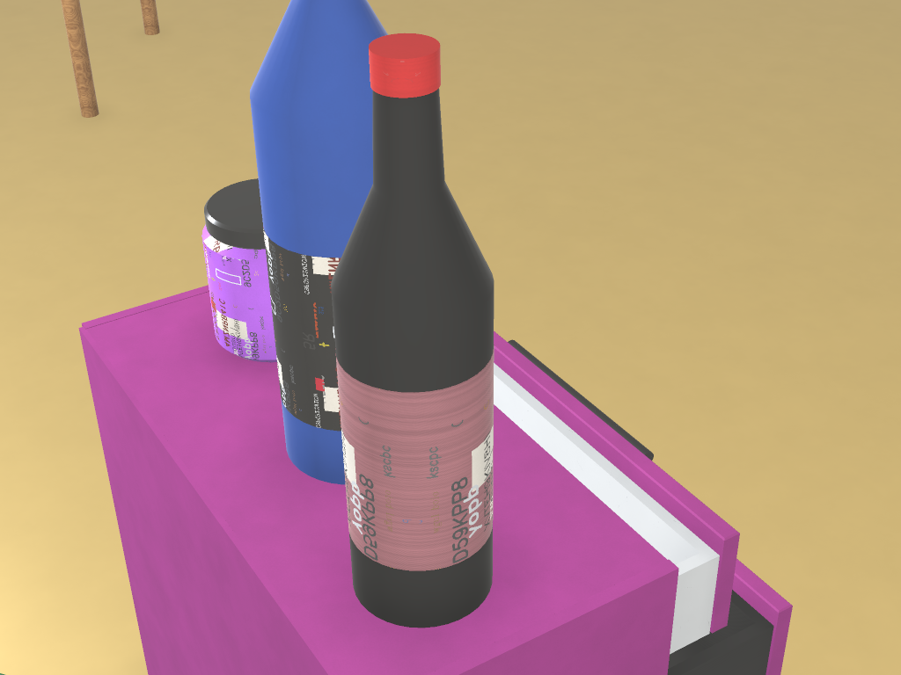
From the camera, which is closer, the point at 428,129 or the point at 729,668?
the point at 428,129

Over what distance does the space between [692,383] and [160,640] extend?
2.309 feet

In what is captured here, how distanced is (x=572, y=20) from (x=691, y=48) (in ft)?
0.83

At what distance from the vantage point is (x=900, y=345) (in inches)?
60.72

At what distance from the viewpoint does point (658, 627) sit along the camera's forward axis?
733mm

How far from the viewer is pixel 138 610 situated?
42.02 inches

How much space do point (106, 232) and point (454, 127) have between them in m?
0.58

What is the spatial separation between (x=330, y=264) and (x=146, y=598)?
1.442 feet

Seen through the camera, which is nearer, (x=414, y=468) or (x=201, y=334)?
(x=414, y=468)

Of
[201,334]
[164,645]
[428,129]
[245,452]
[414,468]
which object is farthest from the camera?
[164,645]

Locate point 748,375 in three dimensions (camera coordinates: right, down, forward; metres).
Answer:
(0.339, 0.044, 1.495)

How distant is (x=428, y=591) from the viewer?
668 mm

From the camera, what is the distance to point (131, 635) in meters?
1.17

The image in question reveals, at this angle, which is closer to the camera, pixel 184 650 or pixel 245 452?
pixel 245 452

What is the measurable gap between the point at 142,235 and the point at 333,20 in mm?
1204

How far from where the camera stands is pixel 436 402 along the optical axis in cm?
60.5

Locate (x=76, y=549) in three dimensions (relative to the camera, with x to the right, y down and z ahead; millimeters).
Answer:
(-361, 205, 1266)

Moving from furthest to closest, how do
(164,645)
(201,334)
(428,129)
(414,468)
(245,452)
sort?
(164,645), (201,334), (245,452), (414,468), (428,129)

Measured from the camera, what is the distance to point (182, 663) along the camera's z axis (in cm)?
97.4

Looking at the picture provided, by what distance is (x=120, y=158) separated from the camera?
2.00m

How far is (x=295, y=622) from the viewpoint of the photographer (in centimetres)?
68.6

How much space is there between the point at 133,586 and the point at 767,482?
2.111ft

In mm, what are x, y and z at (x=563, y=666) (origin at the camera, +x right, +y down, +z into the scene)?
(60, 176, 700)
